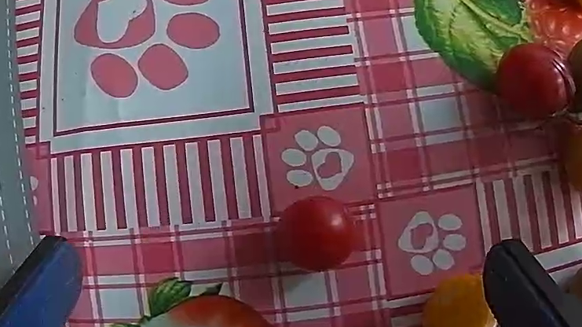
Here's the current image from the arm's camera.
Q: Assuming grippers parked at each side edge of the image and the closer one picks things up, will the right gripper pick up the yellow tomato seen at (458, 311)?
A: yes
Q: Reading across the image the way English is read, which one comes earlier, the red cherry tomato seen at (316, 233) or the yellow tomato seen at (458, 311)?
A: the red cherry tomato
